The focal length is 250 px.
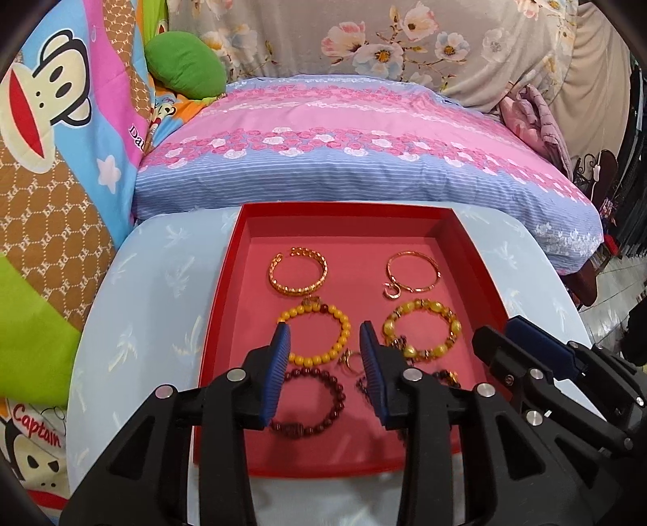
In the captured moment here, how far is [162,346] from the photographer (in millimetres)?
190

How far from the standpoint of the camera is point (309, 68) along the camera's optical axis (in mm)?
805

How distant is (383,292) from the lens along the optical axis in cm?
24.0

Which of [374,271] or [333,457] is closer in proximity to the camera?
[333,457]

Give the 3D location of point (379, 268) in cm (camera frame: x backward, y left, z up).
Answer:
(-26.0, -5.8, -0.6)

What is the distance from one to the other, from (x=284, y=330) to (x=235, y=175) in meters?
0.301

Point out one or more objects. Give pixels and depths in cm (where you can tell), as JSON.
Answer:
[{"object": "woven gold cuff", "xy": [298, 271], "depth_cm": 25.3}, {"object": "yellow bead bracelet", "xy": [320, 334]}, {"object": "thin gold bangle", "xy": [413, 272]}, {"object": "chunkier yellow stone bracelet", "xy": [423, 330]}, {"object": "dark red bead bracelet", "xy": [309, 405]}, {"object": "pale blue table", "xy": [121, 324], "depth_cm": 19.7}]

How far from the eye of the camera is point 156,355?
183mm

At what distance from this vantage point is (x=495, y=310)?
18.3 cm

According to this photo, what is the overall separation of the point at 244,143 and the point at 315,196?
160 millimetres

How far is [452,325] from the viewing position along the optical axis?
0.210 metres

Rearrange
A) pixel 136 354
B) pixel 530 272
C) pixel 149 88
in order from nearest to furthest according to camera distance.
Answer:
pixel 136 354 < pixel 530 272 < pixel 149 88

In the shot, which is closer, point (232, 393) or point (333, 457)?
point (232, 393)

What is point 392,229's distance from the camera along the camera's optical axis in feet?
0.928

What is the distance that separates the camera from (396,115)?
0.563 m

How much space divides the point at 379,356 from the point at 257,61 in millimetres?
1123

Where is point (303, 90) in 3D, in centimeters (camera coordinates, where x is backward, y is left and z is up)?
(-67.8, 6.6, 56.8)

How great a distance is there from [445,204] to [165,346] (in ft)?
1.349
